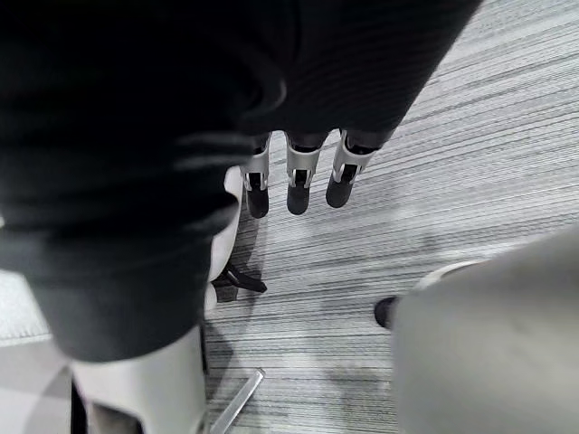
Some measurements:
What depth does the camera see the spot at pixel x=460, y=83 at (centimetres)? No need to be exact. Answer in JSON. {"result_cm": 52}
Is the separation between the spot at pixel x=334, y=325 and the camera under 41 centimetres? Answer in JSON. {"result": false}
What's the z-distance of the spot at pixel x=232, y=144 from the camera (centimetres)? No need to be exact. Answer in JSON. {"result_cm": 5}
